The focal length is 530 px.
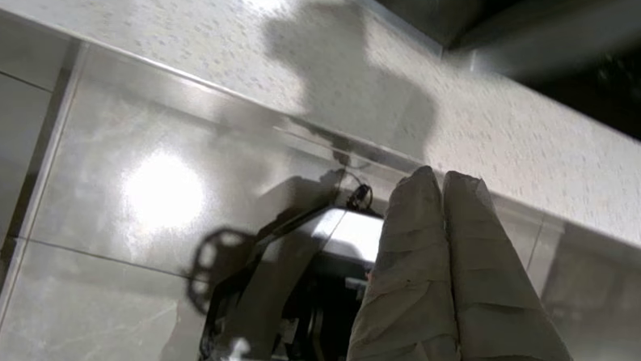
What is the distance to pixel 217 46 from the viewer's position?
16.39 inches

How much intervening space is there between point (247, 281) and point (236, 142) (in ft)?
1.087

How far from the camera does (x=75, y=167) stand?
1161 millimetres

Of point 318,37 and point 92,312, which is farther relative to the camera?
point 92,312

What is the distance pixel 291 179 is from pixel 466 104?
2.628 ft

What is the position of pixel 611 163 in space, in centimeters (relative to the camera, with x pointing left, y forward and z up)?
(-28.9, 49.1, 1.7)

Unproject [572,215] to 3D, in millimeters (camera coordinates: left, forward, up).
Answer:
(-246, 484, -33)

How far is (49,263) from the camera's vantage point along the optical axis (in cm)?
117.0

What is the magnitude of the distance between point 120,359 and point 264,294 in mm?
423

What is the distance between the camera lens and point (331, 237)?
1.049m

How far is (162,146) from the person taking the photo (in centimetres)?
118.4

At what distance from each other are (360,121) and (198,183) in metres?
0.820

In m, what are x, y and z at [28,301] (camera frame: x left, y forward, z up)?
(0.605, 1.170, -0.256)

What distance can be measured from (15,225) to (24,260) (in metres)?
0.076

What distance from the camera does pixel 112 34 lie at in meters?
0.402

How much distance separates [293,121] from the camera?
1.414 feet

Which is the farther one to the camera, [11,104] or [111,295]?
[111,295]

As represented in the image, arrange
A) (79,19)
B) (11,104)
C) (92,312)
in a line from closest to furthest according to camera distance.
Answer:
1. (79,19)
2. (11,104)
3. (92,312)

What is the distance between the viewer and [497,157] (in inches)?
18.35

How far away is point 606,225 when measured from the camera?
1.620ft

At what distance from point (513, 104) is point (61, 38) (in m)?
0.361

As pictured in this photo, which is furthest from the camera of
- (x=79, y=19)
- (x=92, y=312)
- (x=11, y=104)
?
(x=92, y=312)

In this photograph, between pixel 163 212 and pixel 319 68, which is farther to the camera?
pixel 163 212
